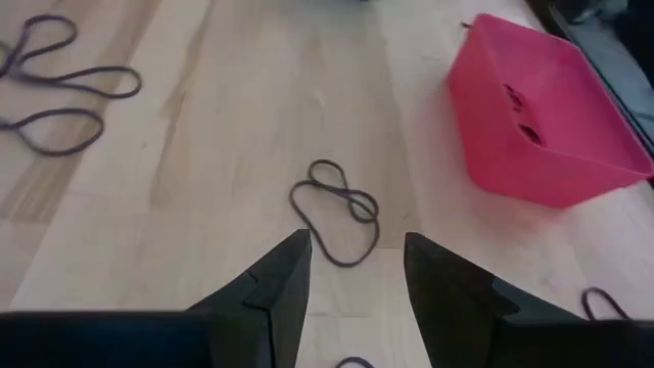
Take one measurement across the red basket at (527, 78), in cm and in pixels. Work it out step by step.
Real size ≈ 19.1 cm
Edges: (471, 29), (582, 201)
Apparent size = √((582 − 471)² + (201 − 29)²) = 205 px
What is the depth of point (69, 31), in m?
0.264
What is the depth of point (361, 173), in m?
0.264
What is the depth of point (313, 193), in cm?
24.2
